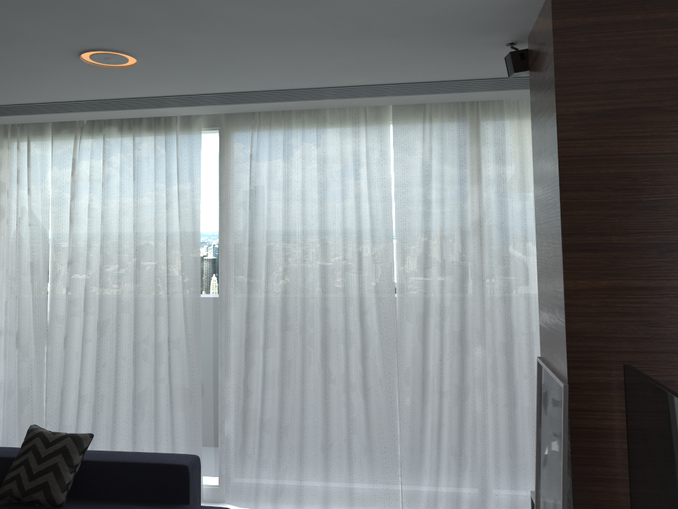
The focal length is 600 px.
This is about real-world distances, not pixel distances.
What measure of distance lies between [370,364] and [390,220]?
35.7 inches

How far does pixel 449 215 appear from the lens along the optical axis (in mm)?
3764

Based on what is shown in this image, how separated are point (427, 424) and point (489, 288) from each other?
3.00ft

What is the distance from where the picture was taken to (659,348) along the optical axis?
198cm

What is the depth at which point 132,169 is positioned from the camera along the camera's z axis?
4.14 metres

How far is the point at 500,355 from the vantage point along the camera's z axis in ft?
12.2

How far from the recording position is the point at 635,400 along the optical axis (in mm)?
1814

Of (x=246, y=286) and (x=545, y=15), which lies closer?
(x=545, y=15)

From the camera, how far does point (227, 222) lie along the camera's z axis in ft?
12.9

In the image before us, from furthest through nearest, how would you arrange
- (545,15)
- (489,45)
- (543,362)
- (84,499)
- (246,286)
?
1. (246,286)
2. (84,499)
3. (489,45)
4. (543,362)
5. (545,15)

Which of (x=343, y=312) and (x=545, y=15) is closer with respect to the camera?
(x=545, y=15)

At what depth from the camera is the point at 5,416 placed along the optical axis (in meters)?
4.23

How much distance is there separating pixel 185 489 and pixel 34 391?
1.56 metres

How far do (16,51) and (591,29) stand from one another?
2370mm

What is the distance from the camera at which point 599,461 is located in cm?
201

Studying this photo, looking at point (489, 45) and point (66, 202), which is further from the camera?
point (66, 202)

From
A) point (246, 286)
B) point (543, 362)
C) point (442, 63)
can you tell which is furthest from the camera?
point (246, 286)

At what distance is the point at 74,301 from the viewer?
4.15 meters

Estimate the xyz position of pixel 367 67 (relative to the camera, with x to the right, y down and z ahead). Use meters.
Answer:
(0.14, -0.92, 2.90)

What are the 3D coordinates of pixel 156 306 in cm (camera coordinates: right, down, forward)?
(-122, 34, 406)

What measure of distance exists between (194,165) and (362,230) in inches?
48.5

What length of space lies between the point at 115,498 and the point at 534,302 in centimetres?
265

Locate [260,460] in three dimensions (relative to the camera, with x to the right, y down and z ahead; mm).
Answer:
(-492, 1292, 3915)
